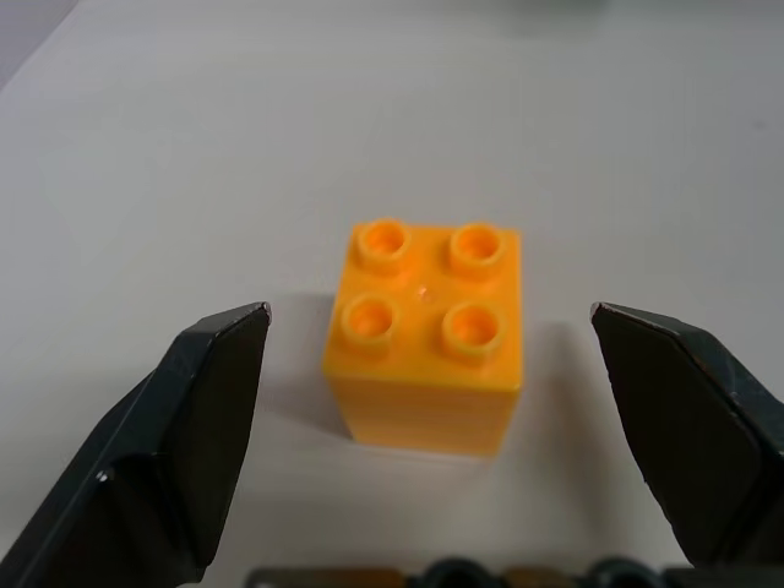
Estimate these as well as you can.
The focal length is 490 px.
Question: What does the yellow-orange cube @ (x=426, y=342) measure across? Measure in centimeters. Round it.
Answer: 3 centimeters.

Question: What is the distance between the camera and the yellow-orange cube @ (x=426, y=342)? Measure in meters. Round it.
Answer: 0.08 meters.

